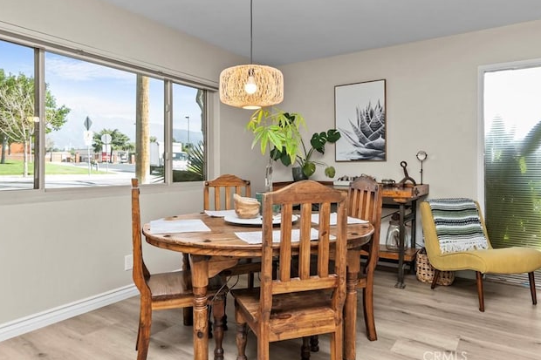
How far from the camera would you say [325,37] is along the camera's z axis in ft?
11.9

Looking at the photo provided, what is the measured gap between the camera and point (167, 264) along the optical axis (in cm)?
349

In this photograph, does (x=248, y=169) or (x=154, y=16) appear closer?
(x=154, y=16)

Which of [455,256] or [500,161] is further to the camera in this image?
[500,161]

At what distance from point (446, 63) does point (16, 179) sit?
3.86 meters

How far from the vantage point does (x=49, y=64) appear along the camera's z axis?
262 centimetres

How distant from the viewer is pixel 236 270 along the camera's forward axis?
2.32 metres

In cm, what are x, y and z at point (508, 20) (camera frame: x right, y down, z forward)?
(211, -142, 322)

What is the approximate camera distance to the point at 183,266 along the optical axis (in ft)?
7.95

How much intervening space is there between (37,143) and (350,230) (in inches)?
87.4

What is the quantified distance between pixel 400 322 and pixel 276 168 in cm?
268

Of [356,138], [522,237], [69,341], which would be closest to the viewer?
[69,341]

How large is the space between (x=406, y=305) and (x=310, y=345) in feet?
3.64

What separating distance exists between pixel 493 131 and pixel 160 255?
3.40 metres

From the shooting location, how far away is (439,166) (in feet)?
12.1

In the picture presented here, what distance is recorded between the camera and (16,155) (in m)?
2.44

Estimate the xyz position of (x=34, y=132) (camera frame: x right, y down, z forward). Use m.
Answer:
(-1.66, -0.34, 2.54)

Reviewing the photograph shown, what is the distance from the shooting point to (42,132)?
257 centimetres

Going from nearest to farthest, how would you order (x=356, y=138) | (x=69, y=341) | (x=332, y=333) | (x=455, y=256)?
1. (x=332, y=333)
2. (x=69, y=341)
3. (x=455, y=256)
4. (x=356, y=138)

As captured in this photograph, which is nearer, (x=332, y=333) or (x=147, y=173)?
(x=332, y=333)

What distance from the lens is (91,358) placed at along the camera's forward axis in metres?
2.06

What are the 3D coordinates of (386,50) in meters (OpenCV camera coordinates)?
(1.26, -1.42, 3.95)

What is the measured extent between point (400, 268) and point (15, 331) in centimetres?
300
